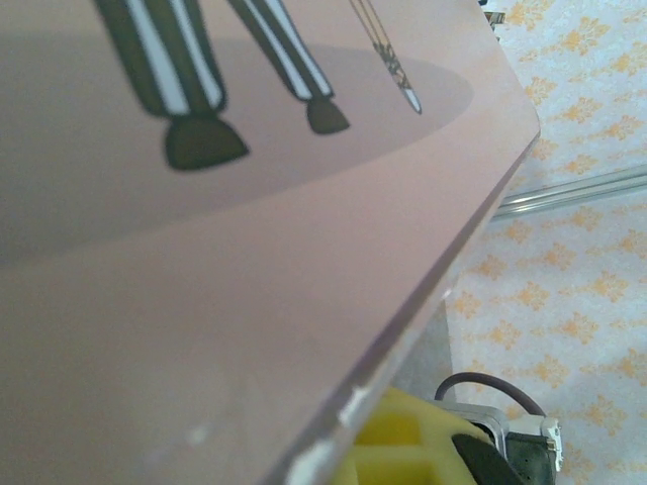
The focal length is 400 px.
**If you stretched a string from point (594, 127) straight to point (573, 384), how long would it be (cm)? Number only.**
43.8

**100 centimetres: is point (594, 127) farther than that from the camera?**
no

**How much distance separates the camera from point (573, 384) (cm)? Number only.**
66.8

**Find the depth of point (576, 365). (Unit: cm) Number only.**
67.9

**What's the z-distance of point (584, 454) from the camera (cm)? Number only.**
62.1

